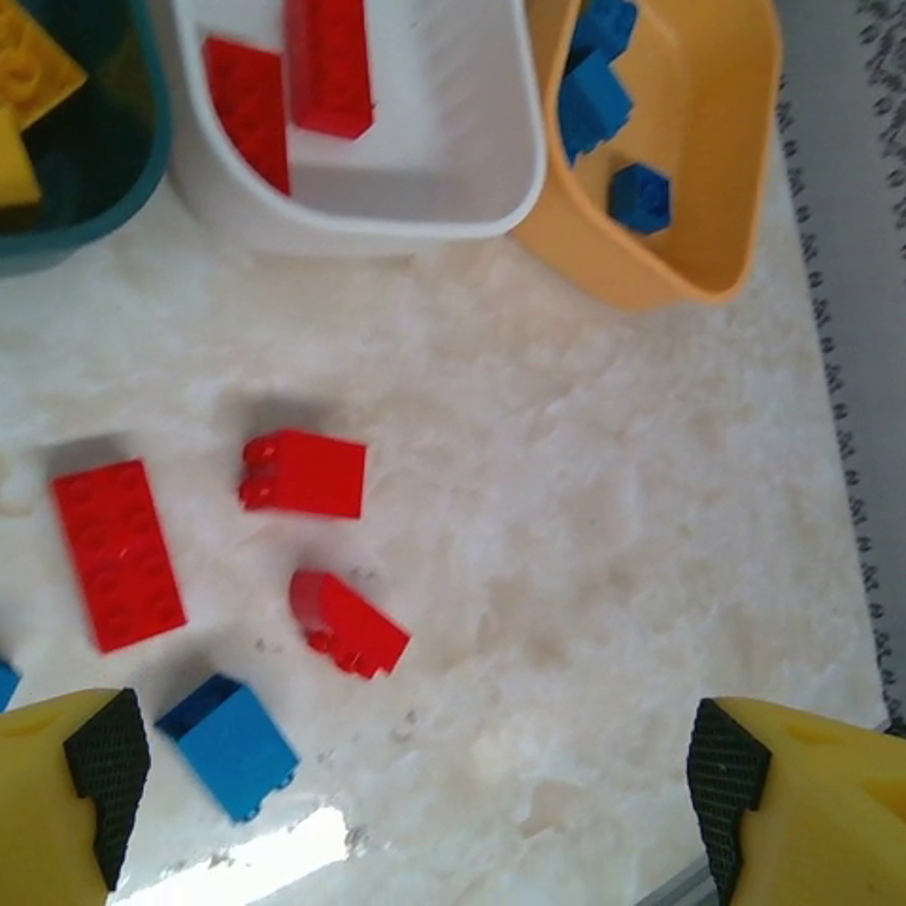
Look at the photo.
Looking at the picture, is the blue brick at x=221, y=727 to the right or to the left of the fingertips?
Left

In the camera view, which horizontal direction from the gripper is the dark teal tub at x=99, y=151 in?
Left

If the robot picked up the blue brick at x=221, y=727 and carried it over to the dark teal tub at x=99, y=151, would it move up or down in the image?
Up

i'm wondering: would 10 inches forward leave the fingertips short of the blue brick at x=221, y=727? Reply YES or NO.
NO

